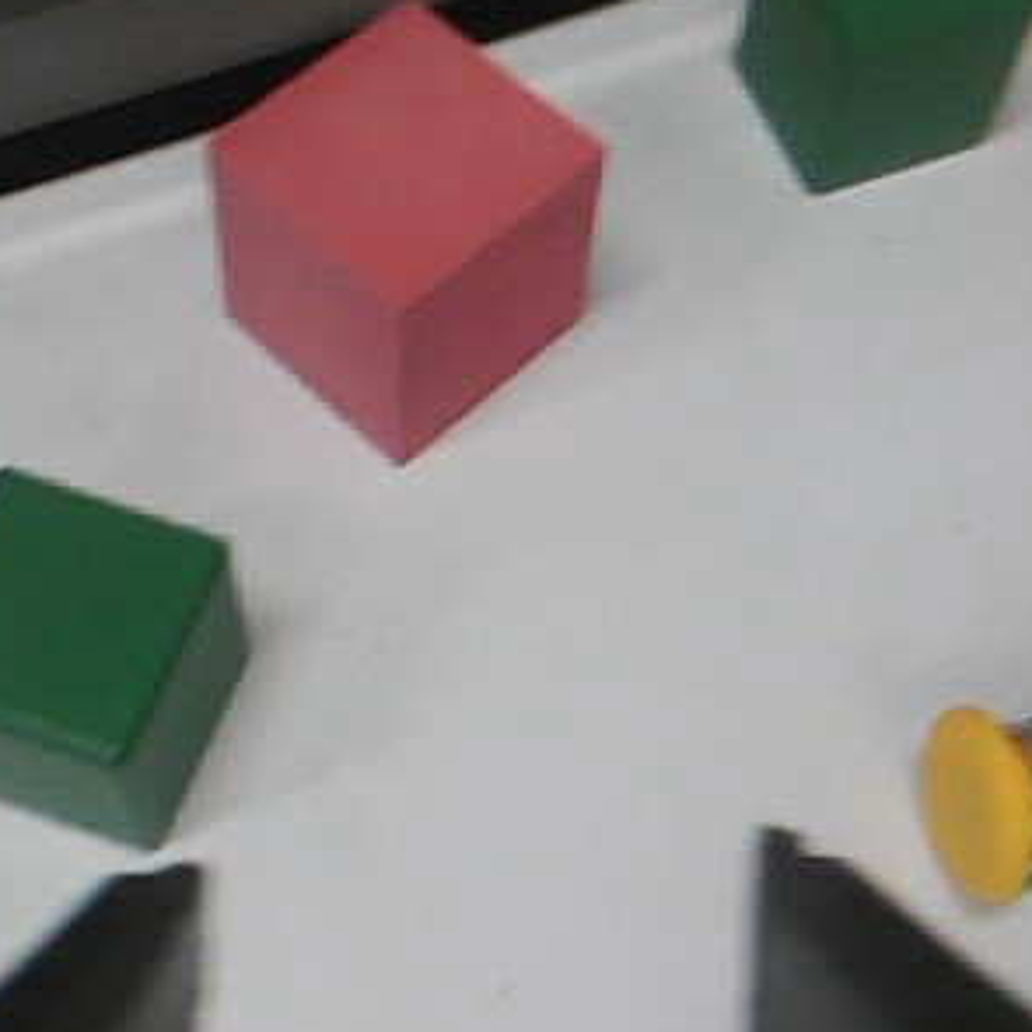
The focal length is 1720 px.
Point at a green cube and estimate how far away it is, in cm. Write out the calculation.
Position in the image: (61, 669)
Opposite edges: (14, 799), (120, 509)
Size in pixels = sqrt((120 - 14)**2 + (799 - 509)**2) = 309 px
Physical size ~ 5.9 cm
Distance from the camera = focal length * physical size / size in pixels = 1720 * 5.9 / 309 = 32.8 cm
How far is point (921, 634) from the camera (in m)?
0.365
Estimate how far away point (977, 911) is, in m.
0.338
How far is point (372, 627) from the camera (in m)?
0.364
